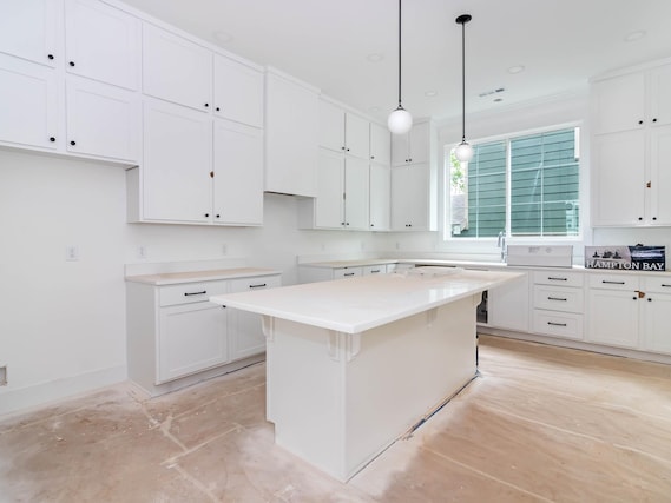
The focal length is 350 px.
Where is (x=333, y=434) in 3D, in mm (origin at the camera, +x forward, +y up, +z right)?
(1720, -894, -9)

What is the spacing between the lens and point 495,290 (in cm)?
409

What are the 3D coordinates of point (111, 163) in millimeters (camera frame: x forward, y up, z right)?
(2684, 658, -1661)

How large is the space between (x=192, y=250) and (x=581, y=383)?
140 inches

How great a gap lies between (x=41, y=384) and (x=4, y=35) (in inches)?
89.3

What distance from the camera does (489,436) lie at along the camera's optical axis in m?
2.05

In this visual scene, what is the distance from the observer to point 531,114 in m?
4.33

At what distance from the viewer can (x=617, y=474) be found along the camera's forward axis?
1688mm

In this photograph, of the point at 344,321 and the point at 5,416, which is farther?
the point at 5,416

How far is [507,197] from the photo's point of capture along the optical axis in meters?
4.58

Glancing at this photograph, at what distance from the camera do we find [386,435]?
194 cm

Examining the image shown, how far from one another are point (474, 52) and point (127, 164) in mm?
3090

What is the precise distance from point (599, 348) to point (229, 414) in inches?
142

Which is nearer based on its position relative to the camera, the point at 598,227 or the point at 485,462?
the point at 485,462

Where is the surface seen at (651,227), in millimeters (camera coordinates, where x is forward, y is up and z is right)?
(3483, 242, 3251)

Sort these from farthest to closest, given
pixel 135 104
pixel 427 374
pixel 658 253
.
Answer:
pixel 658 253
pixel 135 104
pixel 427 374

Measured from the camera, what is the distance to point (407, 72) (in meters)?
3.55

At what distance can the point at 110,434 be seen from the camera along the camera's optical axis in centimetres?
217

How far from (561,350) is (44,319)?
4.59 metres

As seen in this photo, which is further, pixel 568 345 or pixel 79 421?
pixel 568 345

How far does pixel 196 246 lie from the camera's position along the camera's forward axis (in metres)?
3.39

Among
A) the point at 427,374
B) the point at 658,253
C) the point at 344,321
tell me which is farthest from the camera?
the point at 658,253

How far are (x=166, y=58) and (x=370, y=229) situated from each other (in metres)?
3.07
